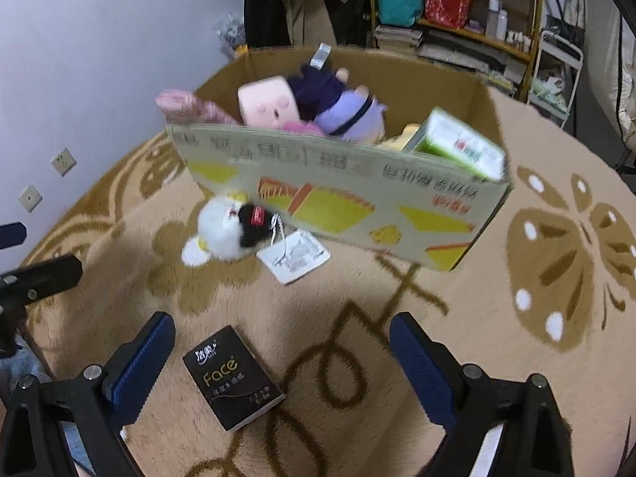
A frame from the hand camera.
To centre the green carton at (458,148) in the shot, which way should the camera pan, right or left?
(A) right (B) left
=> A
To keep the purple doll from colliding with the black tissue pack, which sideways direction in the image should it not be moved, right or left?
(A) right (B) left
=> B
If a plate must go to the right of both the purple doll and the black tissue pack in the image, which one must it go beside, the purple doll or the black tissue pack?
(A) the black tissue pack (B) the purple doll
=> B
